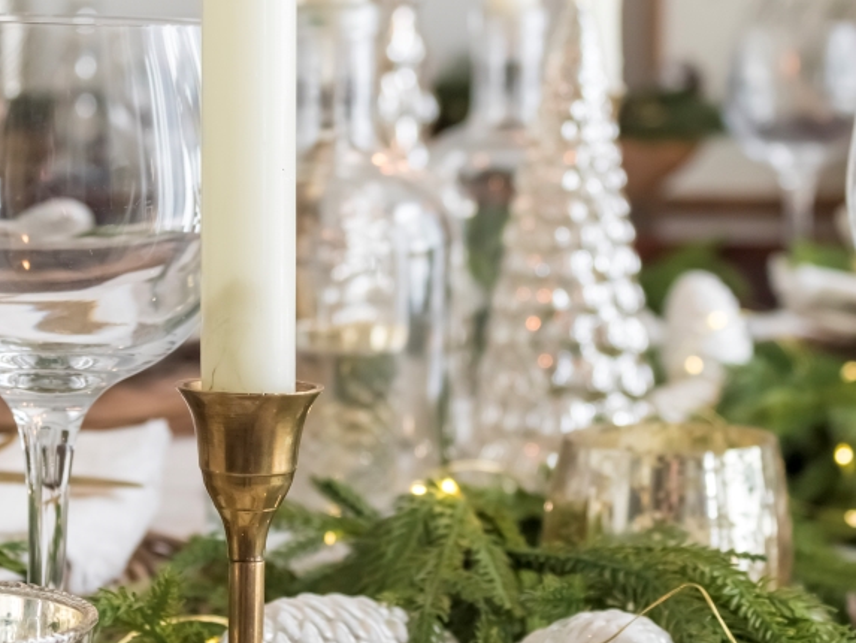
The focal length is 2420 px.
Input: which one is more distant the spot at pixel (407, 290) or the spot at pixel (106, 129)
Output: the spot at pixel (407, 290)
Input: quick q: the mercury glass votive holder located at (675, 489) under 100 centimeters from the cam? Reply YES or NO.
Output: YES
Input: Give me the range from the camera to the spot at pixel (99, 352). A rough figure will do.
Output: 63 centimeters
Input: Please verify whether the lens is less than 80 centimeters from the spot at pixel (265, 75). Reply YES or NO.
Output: YES
